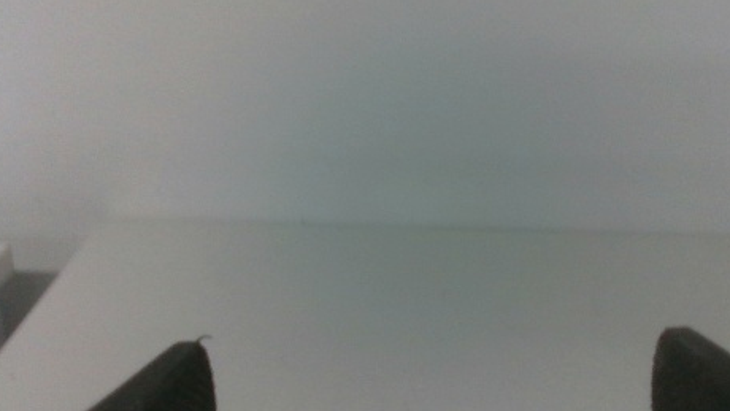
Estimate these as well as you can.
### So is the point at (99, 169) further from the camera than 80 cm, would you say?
No.

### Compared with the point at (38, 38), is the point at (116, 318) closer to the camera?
Yes.

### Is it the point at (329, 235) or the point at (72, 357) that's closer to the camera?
The point at (72, 357).

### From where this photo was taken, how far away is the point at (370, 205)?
Roughly 65.1 cm.

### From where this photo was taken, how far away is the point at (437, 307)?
Roughly 53.7 cm.

